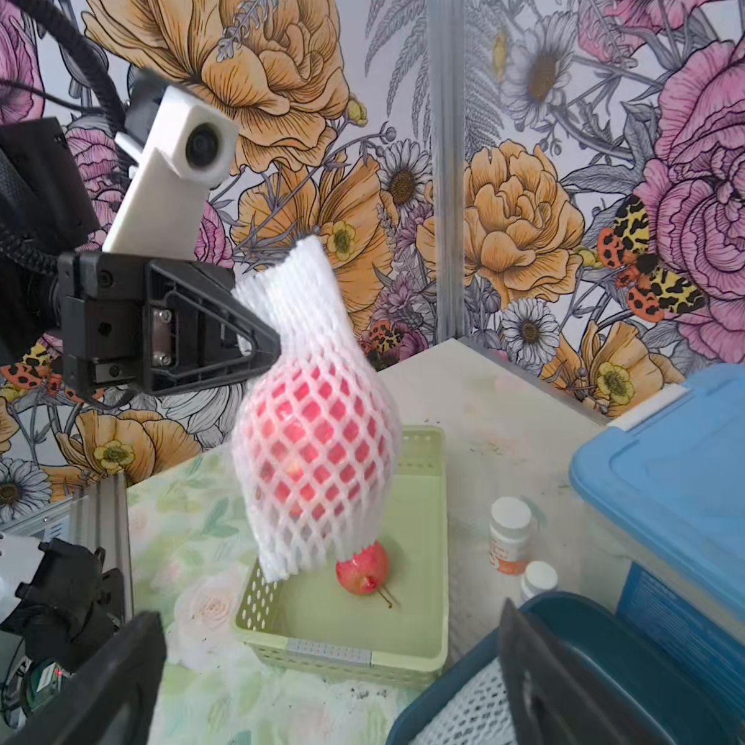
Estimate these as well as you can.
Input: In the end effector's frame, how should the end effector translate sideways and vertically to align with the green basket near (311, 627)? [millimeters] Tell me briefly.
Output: Go 25 mm to the left and 350 mm down.
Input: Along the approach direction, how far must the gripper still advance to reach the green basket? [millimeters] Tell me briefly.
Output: About 249 mm along the axis.
